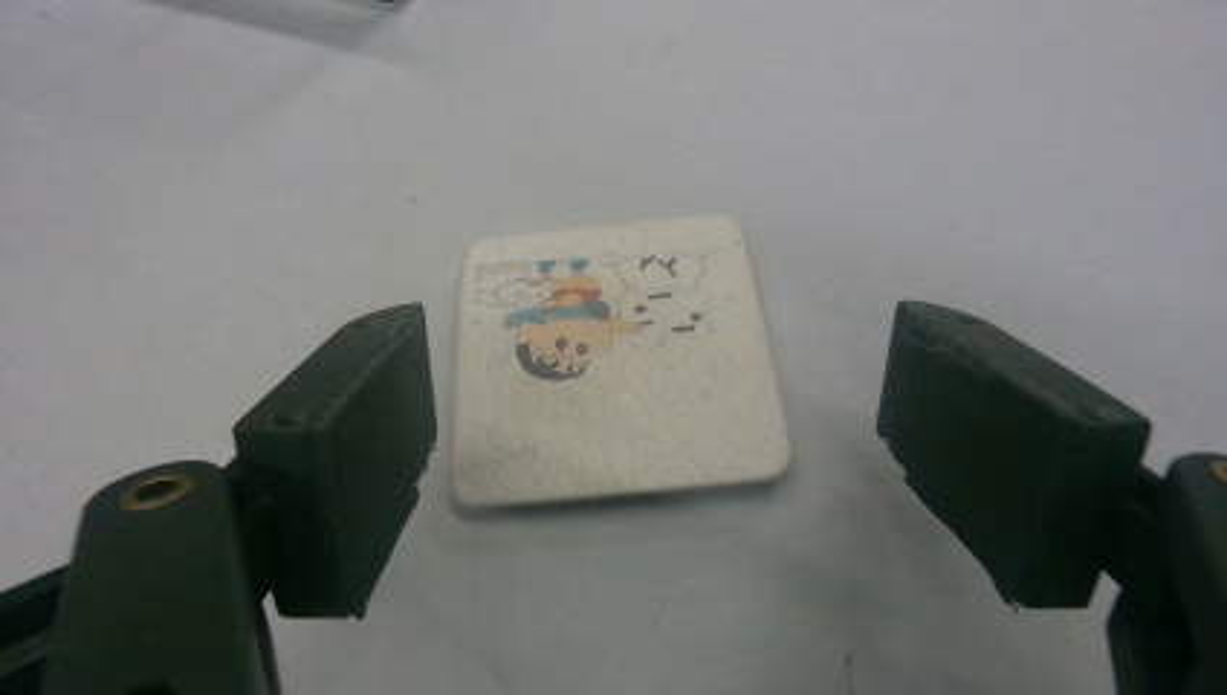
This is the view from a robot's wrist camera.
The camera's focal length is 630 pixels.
Input: How broad is the small white printed card near [620, 392] in centimetres? Number only.
Output: 5.7
Input: Depth estimate for the small white printed card near [620, 392], please. Measure in centimetres. Number only.
Output: 11.2
